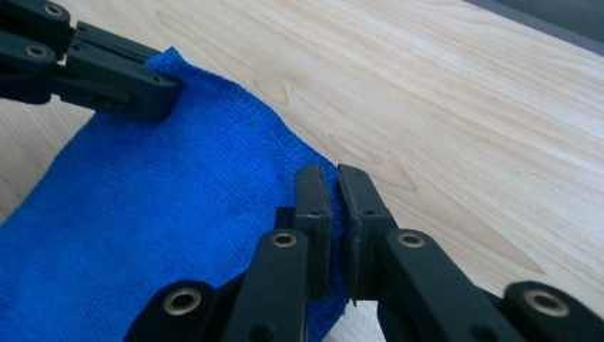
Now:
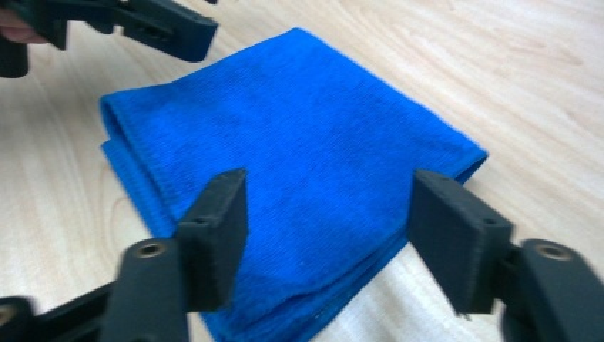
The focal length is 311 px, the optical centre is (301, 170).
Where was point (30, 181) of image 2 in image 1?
out of view
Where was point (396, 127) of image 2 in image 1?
out of view
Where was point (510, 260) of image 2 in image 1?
on the gripper
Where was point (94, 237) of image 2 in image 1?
out of view
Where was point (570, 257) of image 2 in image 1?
on the gripper
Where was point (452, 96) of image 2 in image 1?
hidden
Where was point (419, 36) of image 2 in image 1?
hidden
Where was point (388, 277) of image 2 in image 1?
out of view
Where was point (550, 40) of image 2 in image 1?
[388, 150]
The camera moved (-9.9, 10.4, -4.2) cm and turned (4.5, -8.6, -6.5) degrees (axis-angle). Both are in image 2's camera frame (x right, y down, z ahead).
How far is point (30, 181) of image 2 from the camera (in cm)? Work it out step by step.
Match in image 1: out of view, so can't triangulate
Depth by eye ≈ 18.3 cm
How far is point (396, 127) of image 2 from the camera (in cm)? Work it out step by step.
Match in image 1: out of view, so can't triangulate
Depth by eye ≈ 14.8 cm
